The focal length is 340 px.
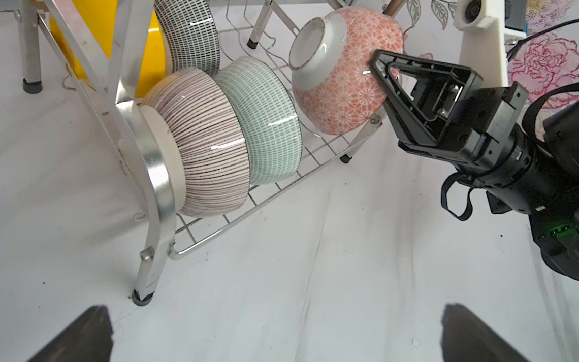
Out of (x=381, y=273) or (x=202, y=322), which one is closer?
(x=202, y=322)

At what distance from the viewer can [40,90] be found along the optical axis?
1.090 feet

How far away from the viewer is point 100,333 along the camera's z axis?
9.4 cm

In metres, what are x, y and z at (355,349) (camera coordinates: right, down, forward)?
(0.063, 0.149, 0.359)

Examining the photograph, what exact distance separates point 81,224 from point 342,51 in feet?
0.853

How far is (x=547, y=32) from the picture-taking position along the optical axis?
621mm

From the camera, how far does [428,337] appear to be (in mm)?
406

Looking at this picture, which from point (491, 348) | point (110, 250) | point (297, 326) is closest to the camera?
point (491, 348)

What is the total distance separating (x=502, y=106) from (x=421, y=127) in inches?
2.20

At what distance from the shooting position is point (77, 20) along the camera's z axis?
203 mm

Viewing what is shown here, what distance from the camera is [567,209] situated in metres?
0.301

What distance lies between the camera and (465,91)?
268 mm

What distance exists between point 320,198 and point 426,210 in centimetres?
18.4

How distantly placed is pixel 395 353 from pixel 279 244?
0.154m

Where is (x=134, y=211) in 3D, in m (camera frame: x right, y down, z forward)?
(-0.146, 0.025, 0.322)

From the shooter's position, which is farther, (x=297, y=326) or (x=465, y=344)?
(x=297, y=326)

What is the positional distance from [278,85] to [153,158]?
118mm

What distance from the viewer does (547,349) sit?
1.590 ft

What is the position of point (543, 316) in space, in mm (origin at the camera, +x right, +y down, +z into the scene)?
(350, 171, 516)

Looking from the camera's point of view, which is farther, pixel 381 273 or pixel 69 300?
pixel 381 273

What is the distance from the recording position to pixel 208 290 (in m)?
0.321

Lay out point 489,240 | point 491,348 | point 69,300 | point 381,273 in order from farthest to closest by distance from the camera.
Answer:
point 489,240 → point 381,273 → point 69,300 → point 491,348

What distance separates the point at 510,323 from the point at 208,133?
18.35 inches
